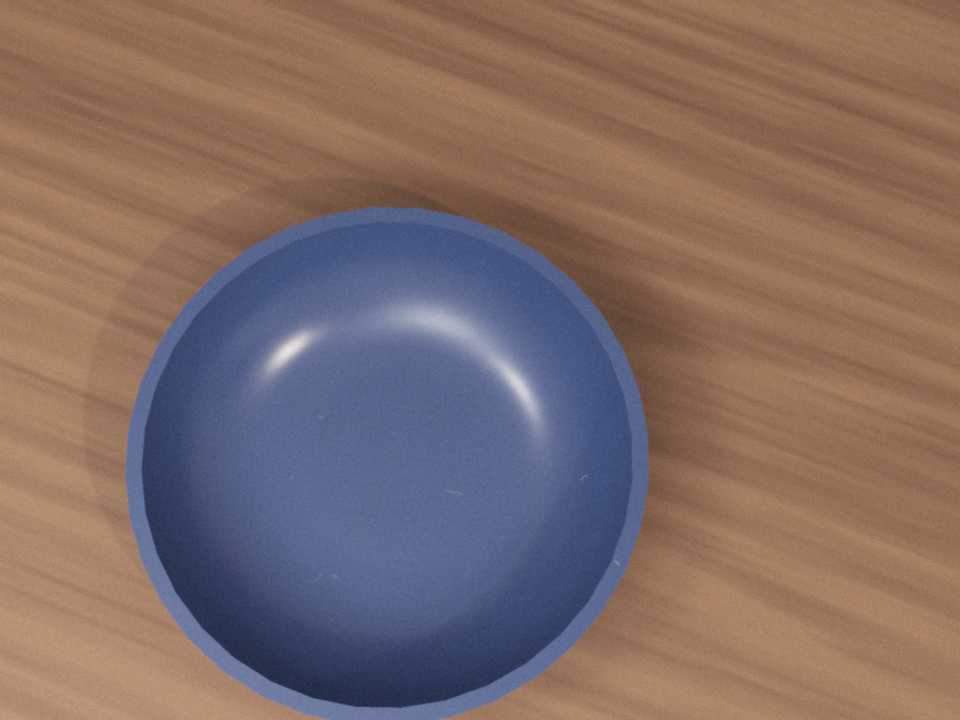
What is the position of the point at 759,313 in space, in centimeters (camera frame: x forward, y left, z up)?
(26.7, -5.9, 1.0)

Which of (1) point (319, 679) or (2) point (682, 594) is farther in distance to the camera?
(2) point (682, 594)

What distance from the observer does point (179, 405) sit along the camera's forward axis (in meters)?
0.246

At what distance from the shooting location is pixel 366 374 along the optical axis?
0.852 ft

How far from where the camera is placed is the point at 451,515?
0.253 m

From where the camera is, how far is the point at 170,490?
0.242m

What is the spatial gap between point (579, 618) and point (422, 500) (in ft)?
0.140

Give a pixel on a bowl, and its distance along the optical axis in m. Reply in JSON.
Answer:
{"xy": [387, 465], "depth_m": 0.255}

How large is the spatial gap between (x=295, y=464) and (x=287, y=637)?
0.035 meters

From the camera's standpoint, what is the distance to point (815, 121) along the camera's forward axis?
0.277 metres

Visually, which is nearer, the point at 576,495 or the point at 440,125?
the point at 576,495

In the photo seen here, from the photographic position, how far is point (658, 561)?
0.255m

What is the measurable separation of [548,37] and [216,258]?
88 millimetres

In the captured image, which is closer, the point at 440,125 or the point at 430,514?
the point at 430,514

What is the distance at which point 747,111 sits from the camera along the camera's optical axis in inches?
10.94

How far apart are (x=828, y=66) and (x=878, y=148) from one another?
2.2 centimetres

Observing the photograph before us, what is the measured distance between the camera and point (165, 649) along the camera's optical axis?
0.251 metres

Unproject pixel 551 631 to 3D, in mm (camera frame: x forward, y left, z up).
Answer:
(233, -13, -50)
